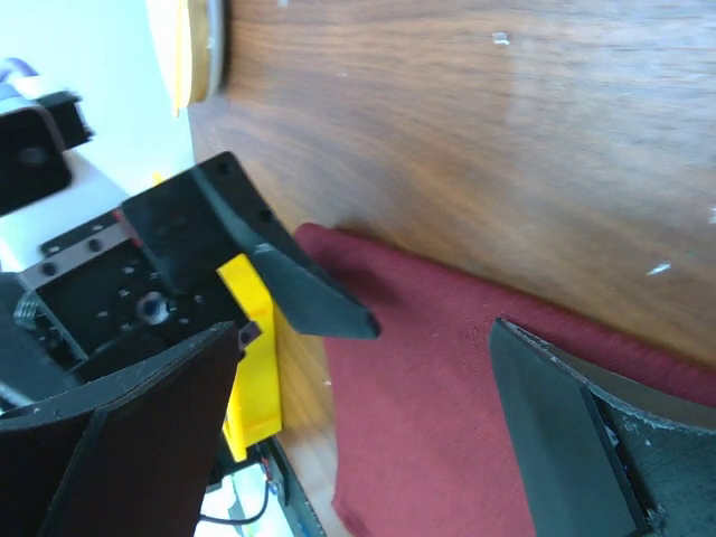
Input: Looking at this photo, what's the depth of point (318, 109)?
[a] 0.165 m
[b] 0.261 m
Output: [b]
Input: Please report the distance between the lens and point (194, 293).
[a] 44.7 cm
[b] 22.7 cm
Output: [b]
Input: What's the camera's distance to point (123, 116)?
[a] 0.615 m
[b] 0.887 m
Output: [a]
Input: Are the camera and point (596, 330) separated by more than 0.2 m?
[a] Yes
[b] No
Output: [b]
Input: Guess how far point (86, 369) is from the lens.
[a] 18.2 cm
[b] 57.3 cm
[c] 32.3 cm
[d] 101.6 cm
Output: [a]
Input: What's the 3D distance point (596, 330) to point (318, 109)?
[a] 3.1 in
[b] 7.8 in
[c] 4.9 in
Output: [b]
